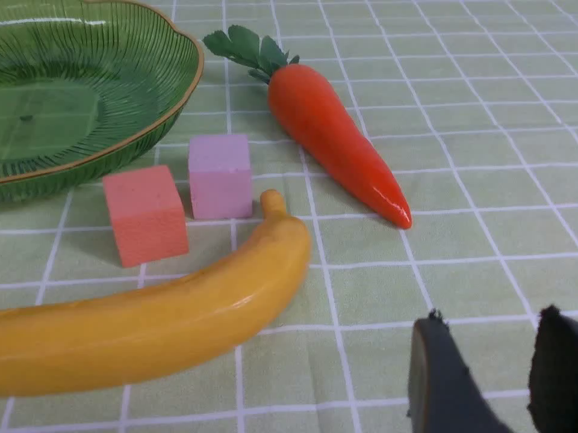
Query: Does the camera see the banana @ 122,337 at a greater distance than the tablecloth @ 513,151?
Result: Nope
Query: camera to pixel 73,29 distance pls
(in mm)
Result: 437
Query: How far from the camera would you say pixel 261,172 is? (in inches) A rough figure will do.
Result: 14
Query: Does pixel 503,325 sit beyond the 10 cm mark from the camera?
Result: Yep
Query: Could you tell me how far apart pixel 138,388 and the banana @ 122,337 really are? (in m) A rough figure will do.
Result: 0.03
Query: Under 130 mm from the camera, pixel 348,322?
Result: Nope
